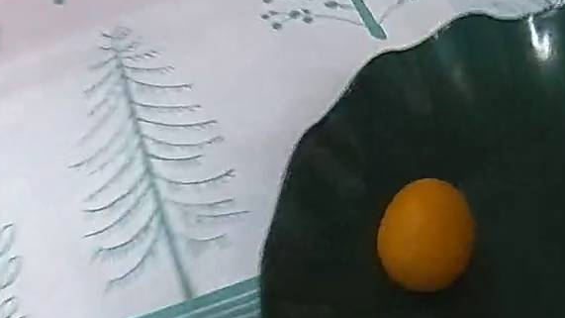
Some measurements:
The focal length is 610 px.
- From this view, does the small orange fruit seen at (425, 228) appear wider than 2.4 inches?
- no
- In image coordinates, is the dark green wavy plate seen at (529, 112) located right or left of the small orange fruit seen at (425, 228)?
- right
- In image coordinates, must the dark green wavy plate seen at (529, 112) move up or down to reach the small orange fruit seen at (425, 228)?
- down
